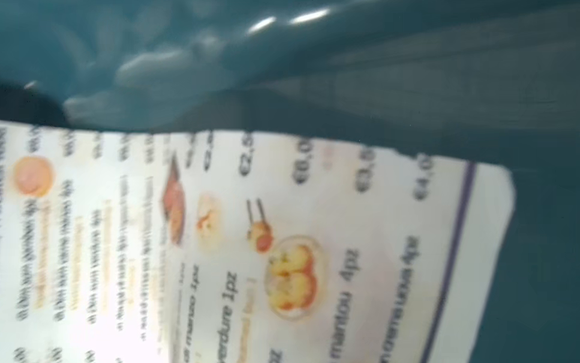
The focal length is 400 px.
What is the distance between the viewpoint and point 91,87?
0.409ft

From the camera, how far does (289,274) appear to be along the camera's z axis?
9.2 centimetres

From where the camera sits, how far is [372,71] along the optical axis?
0.094 meters

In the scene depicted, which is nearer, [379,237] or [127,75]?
[379,237]

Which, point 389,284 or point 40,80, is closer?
point 389,284

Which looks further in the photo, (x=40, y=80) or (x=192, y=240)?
(x=40, y=80)

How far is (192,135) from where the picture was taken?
0.347 feet

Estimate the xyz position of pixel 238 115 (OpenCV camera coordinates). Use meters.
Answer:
(-0.014, -0.016, 0.109)

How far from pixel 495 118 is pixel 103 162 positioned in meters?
0.110

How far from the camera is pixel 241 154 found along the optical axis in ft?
0.317

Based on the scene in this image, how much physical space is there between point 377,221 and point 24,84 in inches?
4.65

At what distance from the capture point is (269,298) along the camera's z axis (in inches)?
3.64

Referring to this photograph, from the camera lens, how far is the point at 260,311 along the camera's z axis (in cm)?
9.3

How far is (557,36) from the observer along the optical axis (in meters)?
0.082

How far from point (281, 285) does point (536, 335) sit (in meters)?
0.052

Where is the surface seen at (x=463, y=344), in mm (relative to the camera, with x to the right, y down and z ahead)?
(36, 33, 88)

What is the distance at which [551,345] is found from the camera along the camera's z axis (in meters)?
0.083

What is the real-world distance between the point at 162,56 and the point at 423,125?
0.070 meters

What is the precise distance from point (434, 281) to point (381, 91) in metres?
0.040

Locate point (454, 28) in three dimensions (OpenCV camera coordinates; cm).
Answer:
(3.1, -2.7, 8.8)

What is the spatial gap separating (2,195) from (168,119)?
0.069 metres
